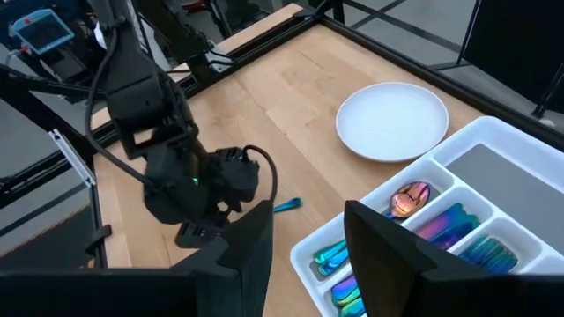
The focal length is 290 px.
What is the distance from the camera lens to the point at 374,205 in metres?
0.435

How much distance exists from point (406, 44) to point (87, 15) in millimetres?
2568

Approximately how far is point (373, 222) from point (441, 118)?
19.67 inches

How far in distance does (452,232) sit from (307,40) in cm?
61.7

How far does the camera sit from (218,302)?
0.043 m

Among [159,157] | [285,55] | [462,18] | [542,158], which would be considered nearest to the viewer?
[159,157]

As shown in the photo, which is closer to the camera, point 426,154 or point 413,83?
point 426,154

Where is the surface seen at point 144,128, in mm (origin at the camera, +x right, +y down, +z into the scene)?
(-155, -36, 320)

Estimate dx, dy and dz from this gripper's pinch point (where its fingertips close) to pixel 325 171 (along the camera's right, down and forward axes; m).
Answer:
(0.068, 0.001, 0.418)

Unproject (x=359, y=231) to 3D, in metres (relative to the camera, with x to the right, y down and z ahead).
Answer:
(0.024, 0.022, 0.088)

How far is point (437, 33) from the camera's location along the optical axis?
1.965m

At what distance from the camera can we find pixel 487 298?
0.136 feet

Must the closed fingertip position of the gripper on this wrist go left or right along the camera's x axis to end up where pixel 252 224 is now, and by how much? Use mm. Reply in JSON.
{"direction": "left", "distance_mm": 19}

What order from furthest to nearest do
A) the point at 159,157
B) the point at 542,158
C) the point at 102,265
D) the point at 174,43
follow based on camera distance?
the point at 174,43 > the point at 102,265 > the point at 542,158 > the point at 159,157

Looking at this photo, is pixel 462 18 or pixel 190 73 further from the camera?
pixel 462 18

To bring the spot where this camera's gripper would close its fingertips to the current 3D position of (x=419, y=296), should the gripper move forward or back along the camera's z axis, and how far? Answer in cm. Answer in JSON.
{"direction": "back", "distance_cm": 5.1}

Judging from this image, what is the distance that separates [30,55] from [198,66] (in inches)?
96.67

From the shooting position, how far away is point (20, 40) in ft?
7.154

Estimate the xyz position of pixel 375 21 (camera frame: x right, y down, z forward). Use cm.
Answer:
(73.8, -110.5, 225.3)

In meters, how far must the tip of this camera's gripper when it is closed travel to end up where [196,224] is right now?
0.267

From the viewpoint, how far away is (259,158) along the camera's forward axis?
0.589 metres

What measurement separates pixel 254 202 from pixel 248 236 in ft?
1.513

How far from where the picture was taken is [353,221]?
93 millimetres

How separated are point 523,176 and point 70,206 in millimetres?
2529

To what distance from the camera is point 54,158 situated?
2.417 ft

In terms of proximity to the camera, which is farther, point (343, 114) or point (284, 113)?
point (284, 113)

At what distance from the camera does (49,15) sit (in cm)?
212.0
